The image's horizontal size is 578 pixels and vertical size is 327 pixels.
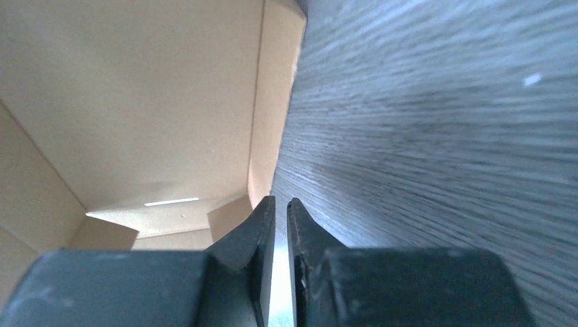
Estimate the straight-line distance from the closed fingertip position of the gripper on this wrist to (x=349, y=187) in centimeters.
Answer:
3.8

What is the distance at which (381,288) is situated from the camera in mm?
31

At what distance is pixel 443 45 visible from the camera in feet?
0.238

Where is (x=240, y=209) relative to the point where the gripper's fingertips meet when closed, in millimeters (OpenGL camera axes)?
(-54, -35, -222)

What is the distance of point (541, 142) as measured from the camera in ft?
0.185

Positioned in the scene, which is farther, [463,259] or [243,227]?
[243,227]

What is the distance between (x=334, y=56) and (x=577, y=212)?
0.308 feet

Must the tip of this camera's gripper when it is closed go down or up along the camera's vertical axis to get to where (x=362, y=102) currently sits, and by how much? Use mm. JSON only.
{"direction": "up", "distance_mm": 42}

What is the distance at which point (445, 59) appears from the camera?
0.238 feet

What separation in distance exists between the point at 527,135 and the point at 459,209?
0.084 feet

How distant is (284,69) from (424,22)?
0.350 ft

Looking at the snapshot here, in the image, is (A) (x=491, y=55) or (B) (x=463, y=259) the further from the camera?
(A) (x=491, y=55)

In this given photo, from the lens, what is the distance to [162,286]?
32 millimetres

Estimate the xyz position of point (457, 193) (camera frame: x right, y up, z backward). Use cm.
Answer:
(4.5, -0.7, -7.6)

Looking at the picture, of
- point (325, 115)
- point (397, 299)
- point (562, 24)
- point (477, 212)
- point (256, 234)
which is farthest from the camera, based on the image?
point (325, 115)

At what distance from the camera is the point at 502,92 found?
0.061m

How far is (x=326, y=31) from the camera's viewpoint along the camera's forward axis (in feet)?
0.407

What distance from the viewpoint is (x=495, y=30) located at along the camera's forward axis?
0.197ft

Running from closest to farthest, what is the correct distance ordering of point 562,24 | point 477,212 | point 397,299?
point 397,299, point 562,24, point 477,212

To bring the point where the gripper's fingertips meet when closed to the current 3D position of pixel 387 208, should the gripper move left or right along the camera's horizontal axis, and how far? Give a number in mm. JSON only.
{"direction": "right", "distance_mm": 40}

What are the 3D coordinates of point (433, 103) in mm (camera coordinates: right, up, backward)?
(40, 17, -78)

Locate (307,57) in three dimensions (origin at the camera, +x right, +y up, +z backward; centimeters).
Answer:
(1.1, 5.4, -14.5)

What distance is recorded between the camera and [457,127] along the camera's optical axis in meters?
0.073

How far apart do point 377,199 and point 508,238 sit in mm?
48

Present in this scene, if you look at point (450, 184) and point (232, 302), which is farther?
point (450, 184)
